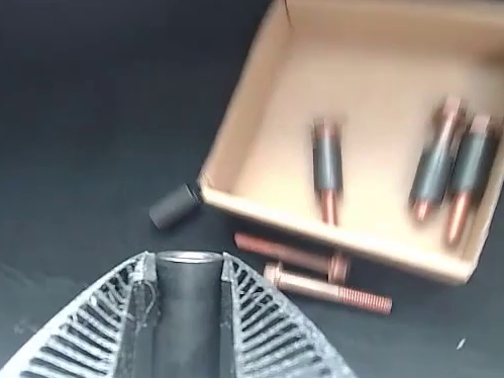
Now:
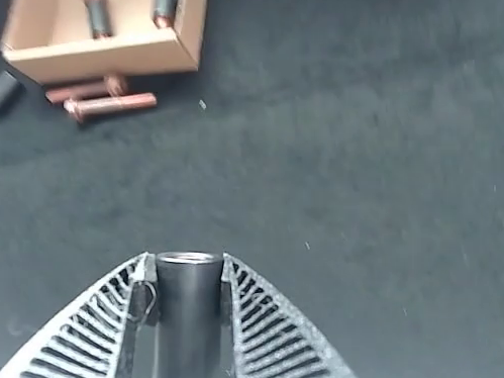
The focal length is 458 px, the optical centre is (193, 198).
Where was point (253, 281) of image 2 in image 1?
on the gripper
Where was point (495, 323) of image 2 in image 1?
out of view
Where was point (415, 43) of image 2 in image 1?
out of view
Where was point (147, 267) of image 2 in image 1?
moved
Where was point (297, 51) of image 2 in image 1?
out of view
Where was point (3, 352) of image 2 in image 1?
out of view
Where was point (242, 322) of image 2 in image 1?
on the gripper
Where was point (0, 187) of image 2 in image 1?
hidden
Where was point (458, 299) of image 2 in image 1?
out of view
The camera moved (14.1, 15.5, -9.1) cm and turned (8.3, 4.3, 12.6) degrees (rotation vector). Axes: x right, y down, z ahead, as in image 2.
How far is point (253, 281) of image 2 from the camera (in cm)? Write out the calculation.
In image 1: it moves with the camera, so can't triangulate
Depth by eye ~ 12.2 cm
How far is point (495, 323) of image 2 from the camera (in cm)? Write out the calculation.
In image 1: out of view, so can't triangulate
Depth by eye ~ 23.8 cm
